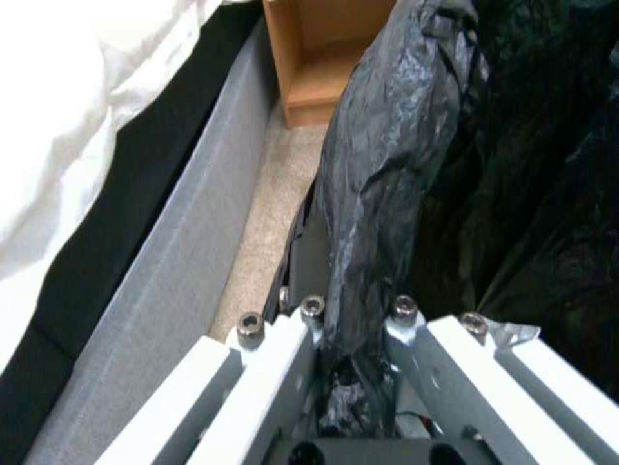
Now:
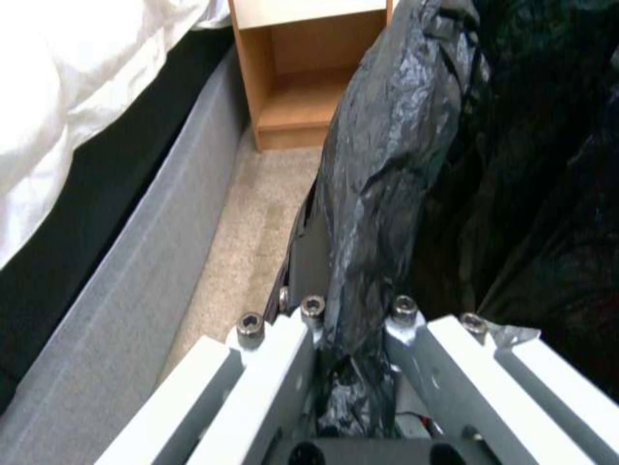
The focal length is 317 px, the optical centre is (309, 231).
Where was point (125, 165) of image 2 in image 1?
[163, 146]
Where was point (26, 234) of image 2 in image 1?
[79, 216]
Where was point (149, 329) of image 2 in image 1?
[191, 308]
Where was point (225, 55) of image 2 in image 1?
[254, 28]
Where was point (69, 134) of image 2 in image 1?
[112, 116]
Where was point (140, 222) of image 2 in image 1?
[179, 203]
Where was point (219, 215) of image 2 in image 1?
[252, 194]
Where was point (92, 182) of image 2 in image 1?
[133, 164]
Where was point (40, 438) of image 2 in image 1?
[97, 414]
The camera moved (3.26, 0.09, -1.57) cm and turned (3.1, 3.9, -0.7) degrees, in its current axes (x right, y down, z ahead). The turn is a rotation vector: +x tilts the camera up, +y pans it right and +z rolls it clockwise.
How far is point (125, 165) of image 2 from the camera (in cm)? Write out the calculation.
Match in image 1: (163, 146)
Lens distortion: small, but non-square pixels can throw off triangulation
Depth by eye ~ 54.5 cm
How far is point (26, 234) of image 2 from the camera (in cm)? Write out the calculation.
Match in image 1: (79, 216)
Lens distortion: small
With the camera's turn undone = (79, 216) rotated by (-3.1, -3.9, 0.7) degrees = (45, 230)
Shift in x = 45 - 26 = 19 px
Pixels from centre = 45 - 309 = -264 px
Depth = (focal length * move right - pixels from centre * move ahead) / shift = (317 * 3.26 - (-264) * (-1.57)) / 19 = (1033.42 - 414.48) / 19 = 618.94 / 19 = 32.6 cm
